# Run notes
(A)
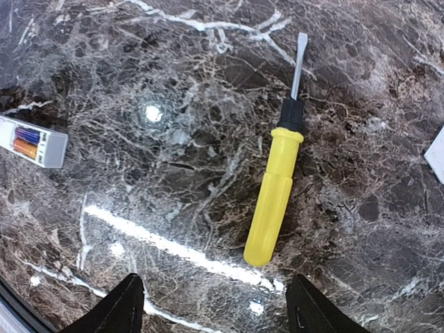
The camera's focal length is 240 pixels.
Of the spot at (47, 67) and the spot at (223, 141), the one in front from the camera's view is the spot at (223, 141).
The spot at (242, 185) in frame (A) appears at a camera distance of 0.146 m.
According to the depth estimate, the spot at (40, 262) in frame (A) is 0.185 m from the camera.
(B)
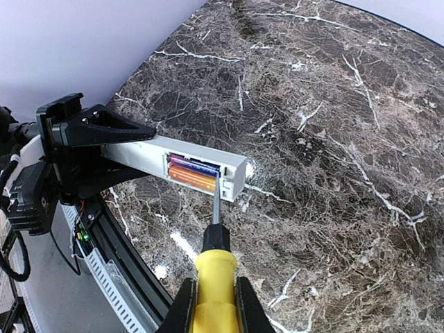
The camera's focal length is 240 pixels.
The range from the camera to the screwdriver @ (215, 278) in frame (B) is 0.087 m.
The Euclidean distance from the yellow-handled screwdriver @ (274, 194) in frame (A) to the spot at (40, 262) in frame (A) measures 0.234 m.
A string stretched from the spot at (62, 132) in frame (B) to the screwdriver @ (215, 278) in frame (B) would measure 0.165 m.
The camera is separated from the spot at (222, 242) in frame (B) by 0.106 m.
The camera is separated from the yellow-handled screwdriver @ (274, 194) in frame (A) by 0.126 m.
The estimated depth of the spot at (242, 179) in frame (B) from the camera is 0.175 m.
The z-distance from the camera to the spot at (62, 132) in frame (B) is 0.167 m.
